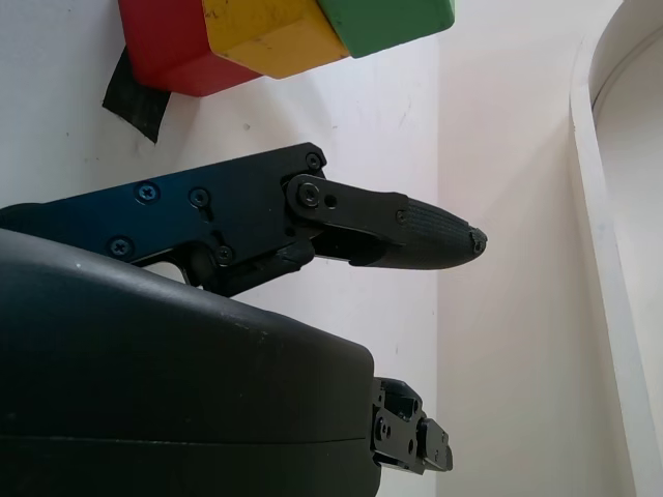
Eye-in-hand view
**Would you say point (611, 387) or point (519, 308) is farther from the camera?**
Point (519, 308)

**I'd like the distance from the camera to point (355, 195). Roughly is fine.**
0.10 m

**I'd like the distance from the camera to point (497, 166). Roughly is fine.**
0.77 m

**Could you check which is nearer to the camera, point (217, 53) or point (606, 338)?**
Point (217, 53)

